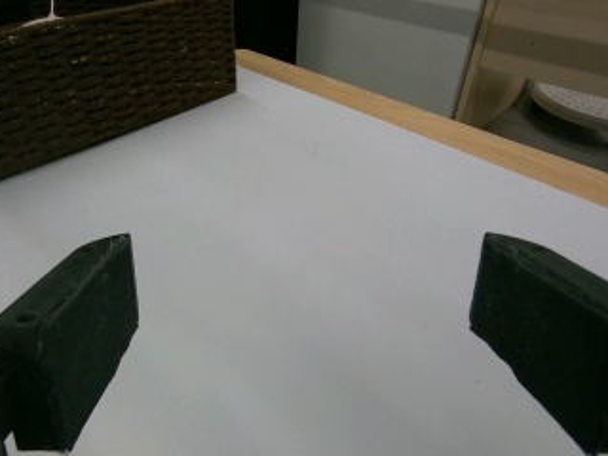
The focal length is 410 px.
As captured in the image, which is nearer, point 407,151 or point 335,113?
point 407,151

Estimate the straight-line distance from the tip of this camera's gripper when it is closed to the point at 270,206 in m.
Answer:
0.241

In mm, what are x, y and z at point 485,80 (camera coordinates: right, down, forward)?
(627, -513, 1492)

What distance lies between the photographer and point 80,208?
0.343 meters

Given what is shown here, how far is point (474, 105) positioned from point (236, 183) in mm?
1388

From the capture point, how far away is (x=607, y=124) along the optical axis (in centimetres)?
155.8

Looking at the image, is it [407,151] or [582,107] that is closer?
[407,151]

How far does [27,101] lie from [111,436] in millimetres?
310

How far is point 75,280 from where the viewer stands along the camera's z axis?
72 mm

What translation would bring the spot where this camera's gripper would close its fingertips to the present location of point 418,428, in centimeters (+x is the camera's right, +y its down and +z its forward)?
(6.0, 9.4, 10.4)

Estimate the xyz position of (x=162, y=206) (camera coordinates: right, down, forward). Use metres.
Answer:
(-0.123, -0.019, 0.348)

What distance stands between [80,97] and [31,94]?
0.044m

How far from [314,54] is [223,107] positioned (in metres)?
1.354

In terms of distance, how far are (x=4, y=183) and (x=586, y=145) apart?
182.6cm

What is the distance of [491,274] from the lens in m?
0.095

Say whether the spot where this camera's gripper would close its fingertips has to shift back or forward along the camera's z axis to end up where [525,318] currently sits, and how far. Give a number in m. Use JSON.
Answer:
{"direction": "back", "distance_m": 0.027}

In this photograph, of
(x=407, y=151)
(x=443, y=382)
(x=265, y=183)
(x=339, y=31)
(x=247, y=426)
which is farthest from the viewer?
(x=339, y=31)

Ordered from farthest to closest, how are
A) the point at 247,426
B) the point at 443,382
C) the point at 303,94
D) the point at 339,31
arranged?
the point at 339,31
the point at 303,94
the point at 443,382
the point at 247,426

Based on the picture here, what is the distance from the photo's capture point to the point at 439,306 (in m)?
0.277

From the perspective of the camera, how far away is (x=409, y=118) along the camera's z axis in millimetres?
516

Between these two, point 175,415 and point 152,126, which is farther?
point 152,126

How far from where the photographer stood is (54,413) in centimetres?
6.3

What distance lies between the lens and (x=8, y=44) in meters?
0.325

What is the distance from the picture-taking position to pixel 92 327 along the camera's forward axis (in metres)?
0.074

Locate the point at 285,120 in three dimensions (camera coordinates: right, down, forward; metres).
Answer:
(-0.021, -0.122, 0.468)

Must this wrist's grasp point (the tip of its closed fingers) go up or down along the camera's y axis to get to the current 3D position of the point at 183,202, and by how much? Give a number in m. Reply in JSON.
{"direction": "up", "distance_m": 0.031}
